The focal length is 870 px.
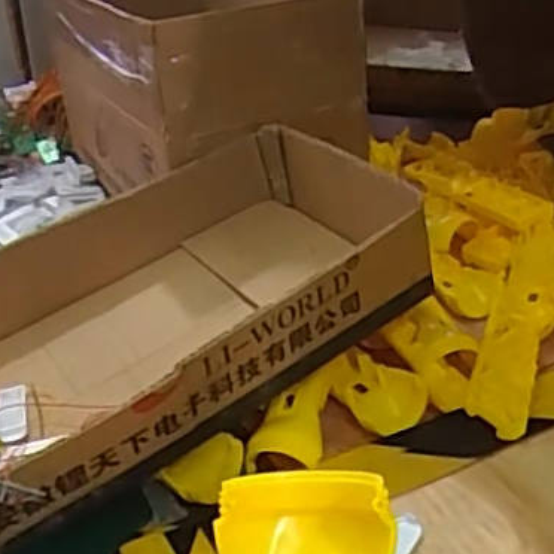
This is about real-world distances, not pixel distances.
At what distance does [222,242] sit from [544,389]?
279mm

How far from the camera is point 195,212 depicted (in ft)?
2.455

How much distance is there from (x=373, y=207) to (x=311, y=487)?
42.2 cm

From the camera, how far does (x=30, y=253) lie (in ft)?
2.242

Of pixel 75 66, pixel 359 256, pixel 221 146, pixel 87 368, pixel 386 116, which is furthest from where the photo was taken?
pixel 386 116

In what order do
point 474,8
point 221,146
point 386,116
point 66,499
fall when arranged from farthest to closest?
point 386,116 > point 474,8 > point 221,146 > point 66,499

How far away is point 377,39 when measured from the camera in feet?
4.218

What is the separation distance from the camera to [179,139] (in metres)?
0.733

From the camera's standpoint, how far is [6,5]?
1273 millimetres

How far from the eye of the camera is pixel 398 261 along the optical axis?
60.9 centimetres

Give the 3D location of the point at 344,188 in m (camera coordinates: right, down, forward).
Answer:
(0.054, -0.072, 0.697)

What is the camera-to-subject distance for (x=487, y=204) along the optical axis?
0.871 m

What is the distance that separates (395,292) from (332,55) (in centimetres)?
25.4

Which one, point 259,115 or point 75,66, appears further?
point 75,66

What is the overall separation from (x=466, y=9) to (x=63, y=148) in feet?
1.779

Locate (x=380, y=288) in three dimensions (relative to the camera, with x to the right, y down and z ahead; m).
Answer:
(0.071, 0.006, 0.609)

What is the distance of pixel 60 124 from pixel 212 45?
499mm

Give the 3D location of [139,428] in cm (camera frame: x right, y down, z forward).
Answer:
(-8.1, 8.7, 52.0)

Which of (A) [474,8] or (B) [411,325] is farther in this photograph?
(A) [474,8]

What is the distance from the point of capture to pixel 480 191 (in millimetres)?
894

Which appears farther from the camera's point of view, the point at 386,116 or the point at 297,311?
the point at 386,116

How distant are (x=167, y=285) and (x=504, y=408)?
10.82 inches

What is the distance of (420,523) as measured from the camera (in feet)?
1.757
